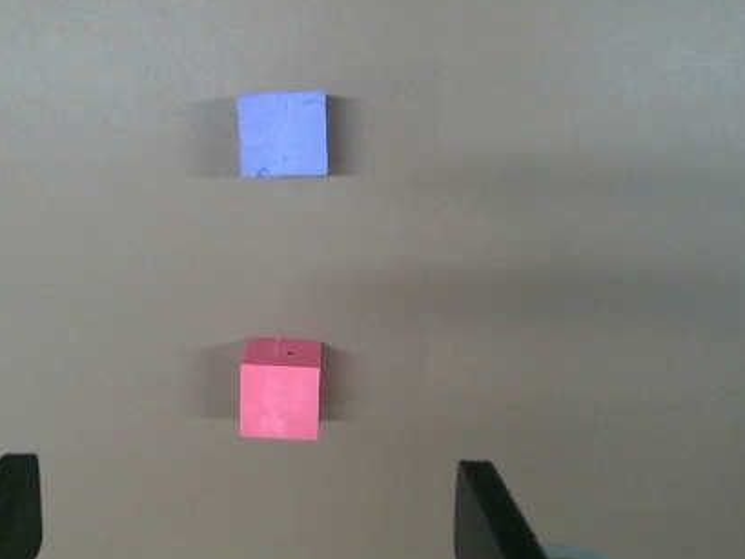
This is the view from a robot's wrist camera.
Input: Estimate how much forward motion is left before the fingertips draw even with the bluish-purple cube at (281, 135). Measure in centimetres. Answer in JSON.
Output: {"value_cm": 34.3}
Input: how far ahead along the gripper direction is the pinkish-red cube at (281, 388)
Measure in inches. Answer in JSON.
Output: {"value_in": 14.3}
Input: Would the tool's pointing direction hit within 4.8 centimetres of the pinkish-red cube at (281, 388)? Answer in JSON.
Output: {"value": false}
